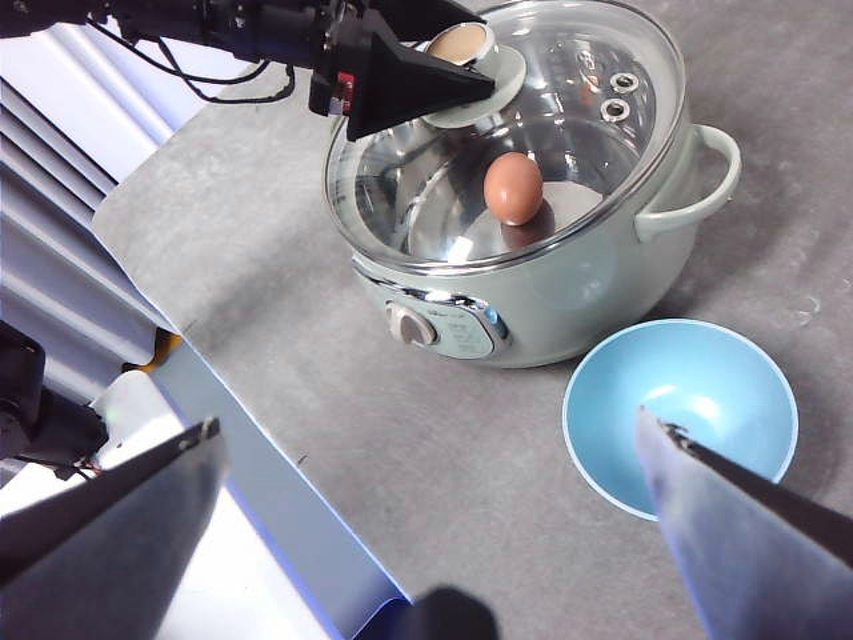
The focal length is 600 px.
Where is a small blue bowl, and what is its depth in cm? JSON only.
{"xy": [697, 374], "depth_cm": 37.4}
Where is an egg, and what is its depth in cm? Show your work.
Position in the image: (513, 176)
Endpoints: (513, 152), (513, 224)
Apparent size = 224 - 152 = 72 px
Actual size ≈ 5.1 cm
Depth = focal length · actual size / apparent size = 600 · 5.1 / 72 = 42.5 cm
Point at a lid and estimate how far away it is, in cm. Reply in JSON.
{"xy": [593, 114], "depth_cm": 43.2}
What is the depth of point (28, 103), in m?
1.208
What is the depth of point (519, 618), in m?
0.361
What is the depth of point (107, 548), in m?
0.089
